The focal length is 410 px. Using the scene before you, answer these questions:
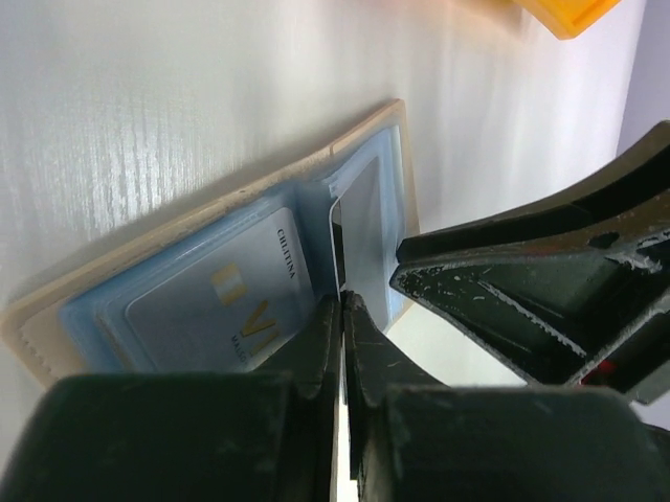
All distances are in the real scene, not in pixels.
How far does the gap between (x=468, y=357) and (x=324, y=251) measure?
198 millimetres

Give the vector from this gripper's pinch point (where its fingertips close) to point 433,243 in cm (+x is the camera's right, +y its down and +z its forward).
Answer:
(4.2, -2.3, 3.8)

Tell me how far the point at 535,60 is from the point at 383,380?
0.297 meters

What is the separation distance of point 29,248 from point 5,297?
12mm

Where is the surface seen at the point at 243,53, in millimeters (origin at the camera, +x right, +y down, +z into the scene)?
(-29, -59, 122)

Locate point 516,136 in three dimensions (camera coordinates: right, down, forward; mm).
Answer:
(124, -81, 287)

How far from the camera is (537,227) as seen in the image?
17.4cm

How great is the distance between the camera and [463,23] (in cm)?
20.9

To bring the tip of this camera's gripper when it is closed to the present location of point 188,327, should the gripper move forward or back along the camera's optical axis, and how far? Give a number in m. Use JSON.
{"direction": "back", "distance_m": 0.040}

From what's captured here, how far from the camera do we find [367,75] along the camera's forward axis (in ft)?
0.537

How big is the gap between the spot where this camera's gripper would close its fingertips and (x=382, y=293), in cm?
4.3

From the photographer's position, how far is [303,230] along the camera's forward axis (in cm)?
14.1

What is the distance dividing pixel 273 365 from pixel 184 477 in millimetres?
55

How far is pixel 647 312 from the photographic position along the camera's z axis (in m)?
0.130

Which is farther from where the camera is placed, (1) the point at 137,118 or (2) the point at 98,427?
(1) the point at 137,118

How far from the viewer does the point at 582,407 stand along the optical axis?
1.26 inches

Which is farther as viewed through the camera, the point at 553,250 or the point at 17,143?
the point at 553,250

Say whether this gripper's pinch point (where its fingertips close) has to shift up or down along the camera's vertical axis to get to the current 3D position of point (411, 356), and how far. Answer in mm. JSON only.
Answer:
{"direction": "down", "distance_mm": 41}

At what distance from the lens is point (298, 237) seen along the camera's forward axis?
0.142m

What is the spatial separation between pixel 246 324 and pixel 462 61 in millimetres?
178

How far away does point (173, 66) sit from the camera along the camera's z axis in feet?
0.353

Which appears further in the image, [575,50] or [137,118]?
[575,50]

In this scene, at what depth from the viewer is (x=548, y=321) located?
154 millimetres

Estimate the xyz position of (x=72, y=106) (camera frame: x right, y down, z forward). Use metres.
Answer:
(-0.062, -0.034, 0.093)

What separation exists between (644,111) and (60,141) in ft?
2.319

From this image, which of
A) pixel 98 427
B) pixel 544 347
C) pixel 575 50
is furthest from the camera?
pixel 575 50

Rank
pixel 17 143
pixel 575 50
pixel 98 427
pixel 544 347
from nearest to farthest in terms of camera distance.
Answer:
1. pixel 98 427
2. pixel 17 143
3. pixel 544 347
4. pixel 575 50
